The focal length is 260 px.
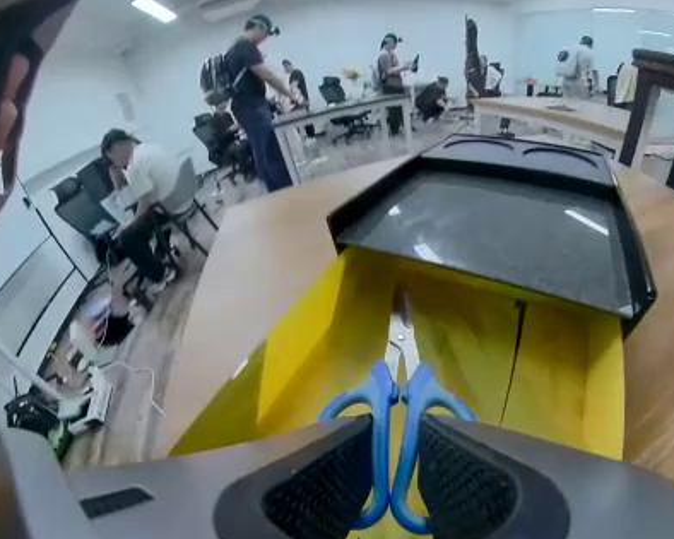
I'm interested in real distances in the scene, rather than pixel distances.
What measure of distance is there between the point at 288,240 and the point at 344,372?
210 millimetres

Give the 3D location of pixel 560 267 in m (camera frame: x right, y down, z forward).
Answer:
(0.129, -0.004, 0.116)

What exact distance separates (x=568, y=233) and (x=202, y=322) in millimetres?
331

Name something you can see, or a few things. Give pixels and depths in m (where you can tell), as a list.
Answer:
- yellow box (572, 358): 0.119 m
- blue-handled scissors (396, 409)

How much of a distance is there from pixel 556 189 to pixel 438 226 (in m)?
0.125

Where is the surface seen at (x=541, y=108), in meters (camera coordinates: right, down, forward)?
(0.852, -0.750, 0.825)

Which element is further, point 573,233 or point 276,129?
point 276,129

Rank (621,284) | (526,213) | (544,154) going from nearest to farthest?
(621,284) < (526,213) < (544,154)

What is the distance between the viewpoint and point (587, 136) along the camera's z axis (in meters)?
0.625

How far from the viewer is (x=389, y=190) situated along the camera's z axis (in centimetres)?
22.7

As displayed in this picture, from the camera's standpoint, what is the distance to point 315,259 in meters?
0.291

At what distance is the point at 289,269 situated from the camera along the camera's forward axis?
0.945 feet

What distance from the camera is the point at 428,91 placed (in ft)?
13.521

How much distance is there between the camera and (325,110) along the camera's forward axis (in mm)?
1955

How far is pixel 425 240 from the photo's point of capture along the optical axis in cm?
16.9

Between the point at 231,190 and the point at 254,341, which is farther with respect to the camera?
the point at 231,190

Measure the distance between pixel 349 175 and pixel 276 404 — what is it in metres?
0.426

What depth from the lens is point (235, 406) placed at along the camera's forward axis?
14.0 cm
